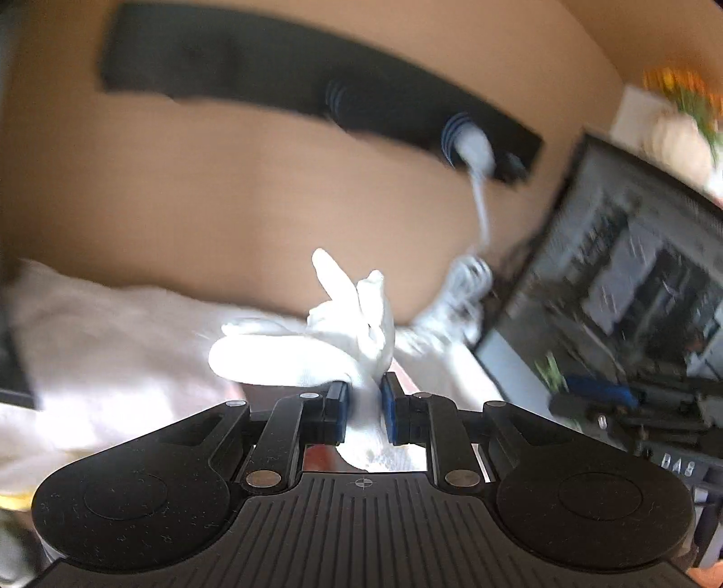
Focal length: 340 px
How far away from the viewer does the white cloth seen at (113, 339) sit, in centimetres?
24.7

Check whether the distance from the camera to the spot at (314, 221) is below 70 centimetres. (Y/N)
Y

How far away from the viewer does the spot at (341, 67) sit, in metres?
0.243

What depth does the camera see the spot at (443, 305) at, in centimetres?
45.8

